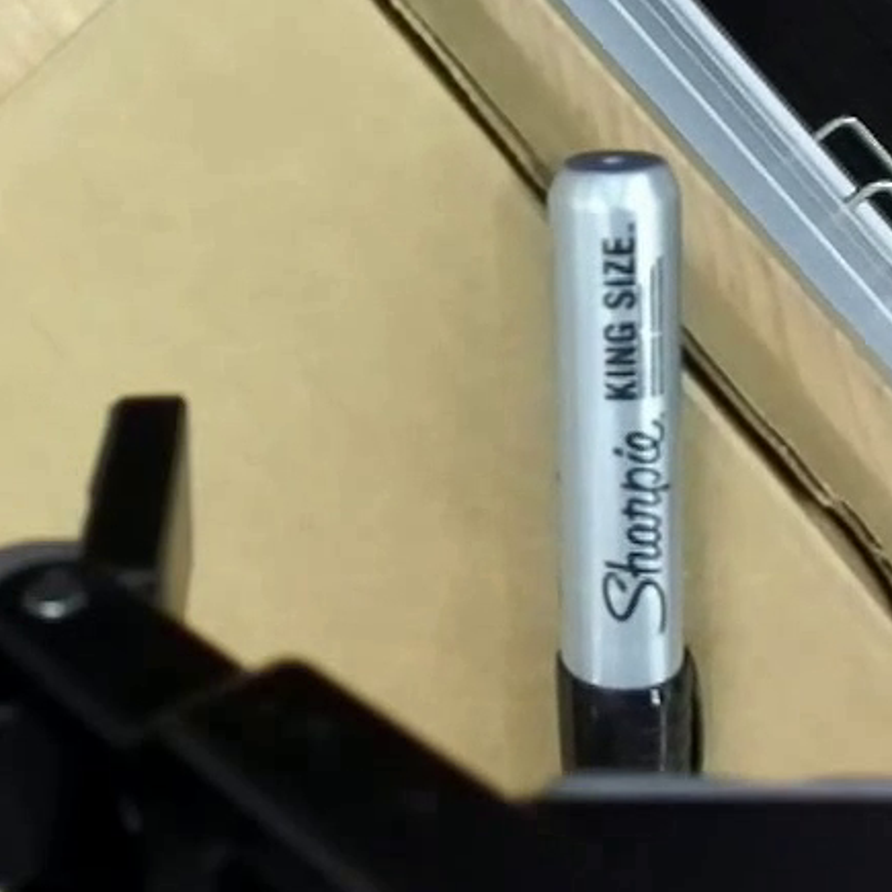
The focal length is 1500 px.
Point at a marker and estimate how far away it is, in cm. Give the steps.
Location: (612, 206)
Opposite edges: (557, 463), (676, 460)
Size in the image = √((676 − 557)² + (463 − 460)²) = 119 px
Real size ≈ 1.9 cm
Depth = focal length × real size / size in the image = 1500 × 1.9 / 119 = 23.9 cm
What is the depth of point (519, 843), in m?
0.082
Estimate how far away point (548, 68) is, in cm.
32.2
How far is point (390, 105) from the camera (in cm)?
25.1
